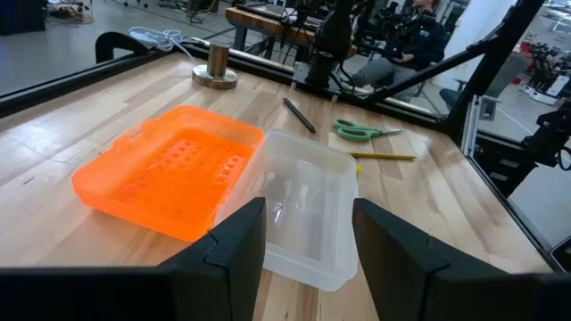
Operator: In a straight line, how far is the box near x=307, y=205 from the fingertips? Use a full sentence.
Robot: The distance from the fingertips to the box near x=307, y=205 is 10.0 inches.
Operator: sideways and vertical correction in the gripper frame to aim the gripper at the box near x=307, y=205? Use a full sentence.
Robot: To line the gripper up with the box near x=307, y=205 in its own frame, it should move 0.5 inches to the right and 4.6 inches down.
